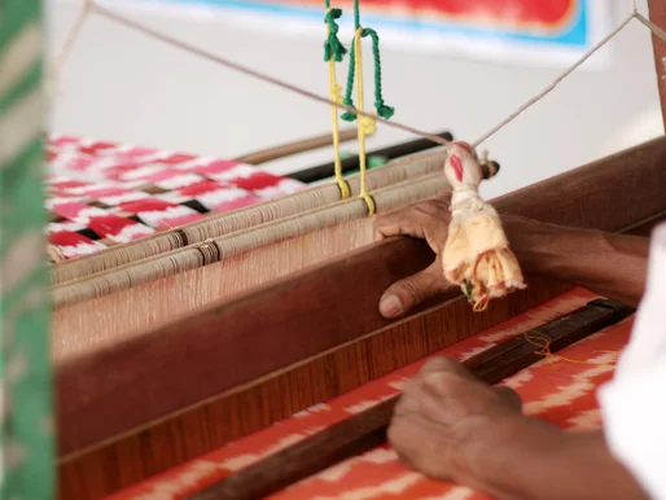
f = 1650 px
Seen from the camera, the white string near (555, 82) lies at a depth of 1.7 m.
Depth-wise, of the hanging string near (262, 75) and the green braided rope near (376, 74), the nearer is the hanging string.
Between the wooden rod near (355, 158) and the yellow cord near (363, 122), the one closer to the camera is the yellow cord.
